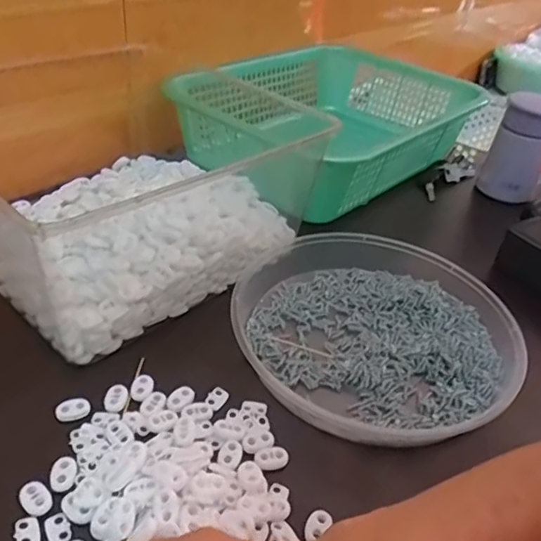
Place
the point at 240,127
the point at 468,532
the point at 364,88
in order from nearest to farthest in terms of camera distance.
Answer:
the point at 468,532
the point at 240,127
the point at 364,88

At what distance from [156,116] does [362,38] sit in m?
1.16

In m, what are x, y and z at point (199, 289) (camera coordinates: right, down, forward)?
(-0.062, 0.016, 0.479)

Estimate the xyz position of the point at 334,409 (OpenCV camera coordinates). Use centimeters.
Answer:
(4.9, 10.5, 41.3)

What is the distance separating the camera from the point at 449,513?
0.26 m

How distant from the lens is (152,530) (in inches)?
12.21

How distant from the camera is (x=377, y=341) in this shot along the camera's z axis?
47.1 cm

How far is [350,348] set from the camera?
463 mm

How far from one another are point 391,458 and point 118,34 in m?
0.54

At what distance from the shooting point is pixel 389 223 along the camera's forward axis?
0.68 meters

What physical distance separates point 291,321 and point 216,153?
0.27 meters

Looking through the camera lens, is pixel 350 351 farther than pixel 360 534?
Yes

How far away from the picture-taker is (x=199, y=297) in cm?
48.5

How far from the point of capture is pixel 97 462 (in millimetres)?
353

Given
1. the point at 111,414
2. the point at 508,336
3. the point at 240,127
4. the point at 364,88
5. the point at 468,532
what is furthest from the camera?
the point at 364,88

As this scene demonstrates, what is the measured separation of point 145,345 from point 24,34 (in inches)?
14.01

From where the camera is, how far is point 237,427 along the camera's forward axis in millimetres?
384

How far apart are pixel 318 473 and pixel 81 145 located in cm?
50.4

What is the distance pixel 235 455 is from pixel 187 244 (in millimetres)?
182

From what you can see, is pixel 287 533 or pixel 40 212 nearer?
pixel 287 533

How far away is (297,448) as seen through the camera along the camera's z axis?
0.38 metres

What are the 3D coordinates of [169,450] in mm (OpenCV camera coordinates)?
(-66, 118, 360)

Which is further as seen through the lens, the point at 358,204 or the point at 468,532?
the point at 358,204
